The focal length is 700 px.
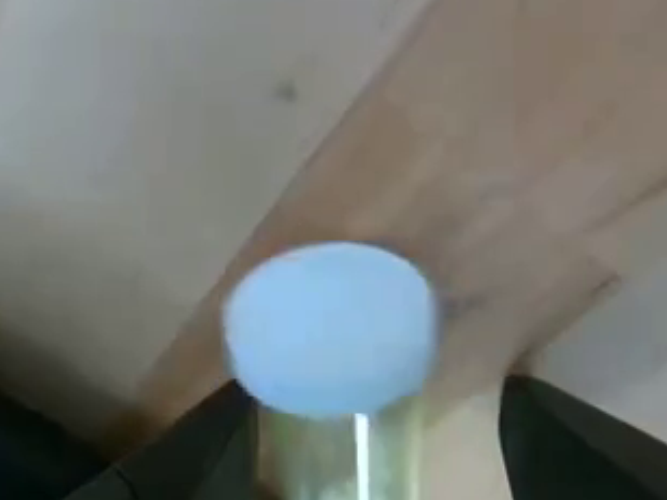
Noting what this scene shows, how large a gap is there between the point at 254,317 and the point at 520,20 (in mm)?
54

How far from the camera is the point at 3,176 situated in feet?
0.347

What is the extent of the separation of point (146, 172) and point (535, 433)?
6.4cm

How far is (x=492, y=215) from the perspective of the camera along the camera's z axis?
91 mm

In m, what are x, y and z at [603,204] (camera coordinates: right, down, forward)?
(0.033, -0.005, 0.086)

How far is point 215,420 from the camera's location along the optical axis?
0.085m

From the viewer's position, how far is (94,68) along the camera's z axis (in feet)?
0.298

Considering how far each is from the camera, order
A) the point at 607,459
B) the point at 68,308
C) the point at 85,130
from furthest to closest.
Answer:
the point at 68,308 → the point at 85,130 → the point at 607,459

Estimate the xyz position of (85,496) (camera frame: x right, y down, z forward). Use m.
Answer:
(-0.024, 0.024, 0.065)

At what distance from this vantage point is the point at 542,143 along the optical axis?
8.4 cm

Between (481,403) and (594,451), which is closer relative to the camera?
(594,451)

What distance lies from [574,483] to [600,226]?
31mm

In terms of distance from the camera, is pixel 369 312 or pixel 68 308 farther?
pixel 68 308

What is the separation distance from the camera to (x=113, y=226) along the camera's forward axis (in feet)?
0.350

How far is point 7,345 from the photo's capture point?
0.430 feet

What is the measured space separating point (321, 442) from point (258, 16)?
0.215 feet

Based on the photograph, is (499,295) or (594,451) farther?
(499,295)

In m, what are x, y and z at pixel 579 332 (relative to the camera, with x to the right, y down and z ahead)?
(0.034, 0.012, 0.099)

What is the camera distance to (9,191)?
0.352 ft

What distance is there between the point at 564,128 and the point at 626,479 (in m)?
0.039

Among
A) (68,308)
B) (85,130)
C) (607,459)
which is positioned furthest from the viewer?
(68,308)

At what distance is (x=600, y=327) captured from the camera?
9.8 centimetres

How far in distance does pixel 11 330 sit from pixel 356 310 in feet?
0.228
